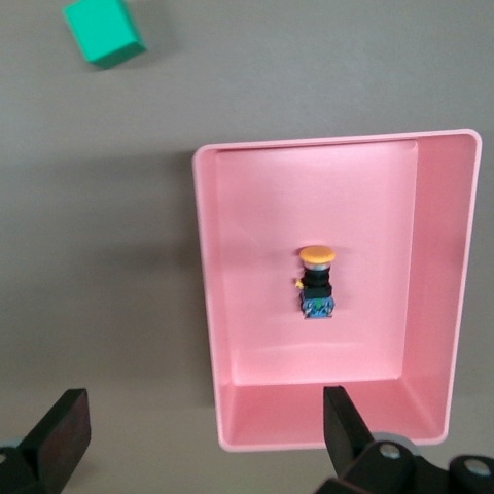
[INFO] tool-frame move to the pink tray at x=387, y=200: 0.186 m to the right, 0.081 m up, 0.290 m forward
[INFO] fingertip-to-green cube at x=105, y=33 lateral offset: 0.103 m to the left
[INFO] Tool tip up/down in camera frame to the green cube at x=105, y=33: up
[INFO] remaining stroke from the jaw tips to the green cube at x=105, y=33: 0.224 m
